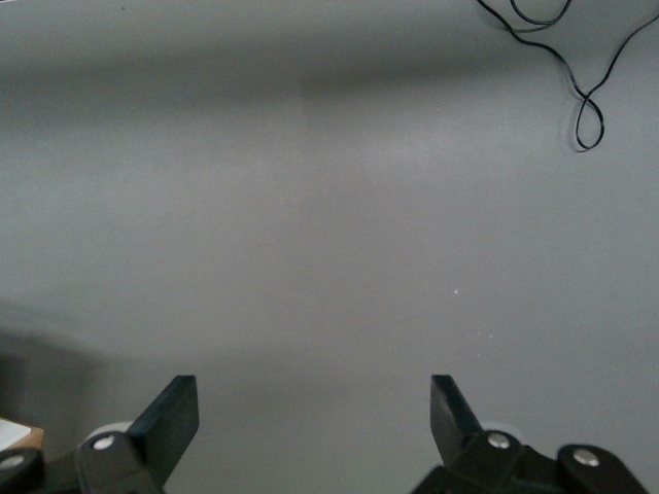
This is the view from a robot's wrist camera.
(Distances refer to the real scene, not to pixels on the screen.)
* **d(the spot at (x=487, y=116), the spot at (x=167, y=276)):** 0.534 metres
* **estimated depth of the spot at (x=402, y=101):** 0.575 metres
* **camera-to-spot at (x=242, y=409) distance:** 0.627 metres
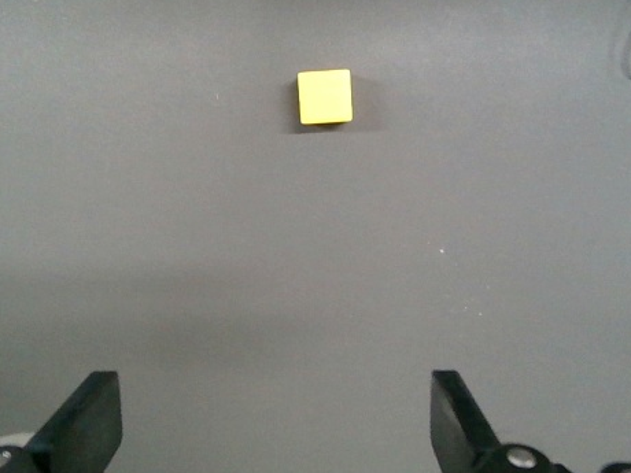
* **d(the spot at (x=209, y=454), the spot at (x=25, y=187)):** 0.379 metres
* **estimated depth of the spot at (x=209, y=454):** 0.650 metres
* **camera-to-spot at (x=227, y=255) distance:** 0.593 metres
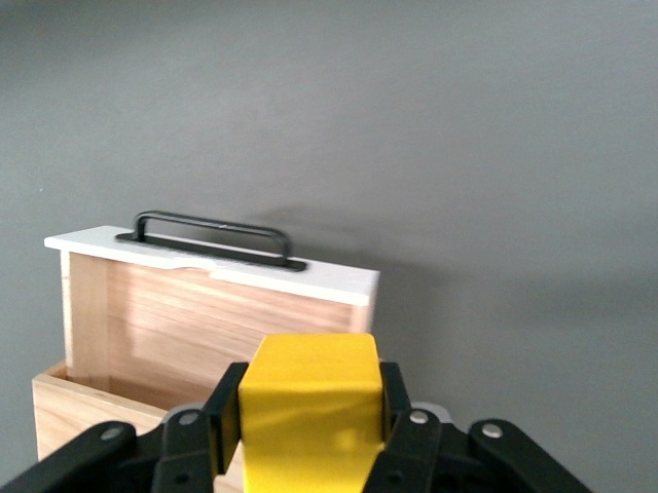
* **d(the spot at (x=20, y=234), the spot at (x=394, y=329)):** 0.577 metres
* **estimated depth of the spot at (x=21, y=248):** 0.607 metres
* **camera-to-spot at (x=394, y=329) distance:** 0.516 metres
